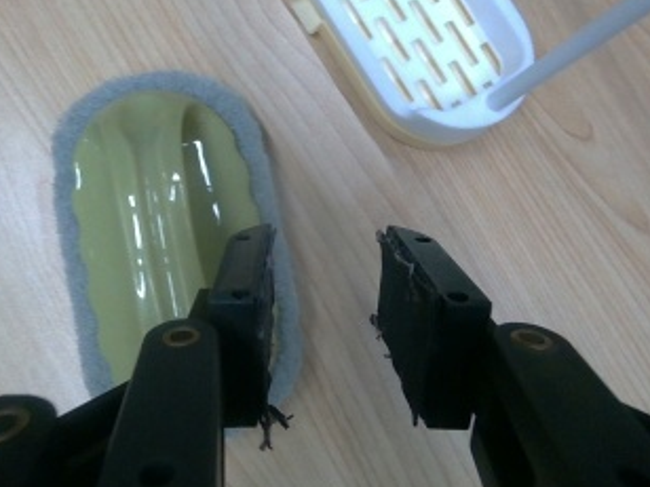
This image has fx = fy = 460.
how far is it pixel column 412, row 152 to pixel column 642, row 51
Give it in millimeters. Tell me briefly.
Around 130 mm.
how far is it pixel column 212, row 26 to pixel column 608, row 264
Give it in millimeters. Tell me briefly.
Around 207 mm.
how far is it pixel column 28, row 237 to pixel column 391, row 414
Give it in millimeters. Tell me briefly.
Around 163 mm.
How far away does pixel column 212, row 26 sit from the point where this was shot? Give it in millimeters. Tell me briefly.
Approximately 193 mm.
How much distance separates the camera from pixel column 359, row 317? Give it in millimeters. Tell me briefly.
Close to 195 mm.
What depth does the camera see pixel column 391, row 414 at? Give it in millimeters. Tell me briefly.
Looks like 194 mm.
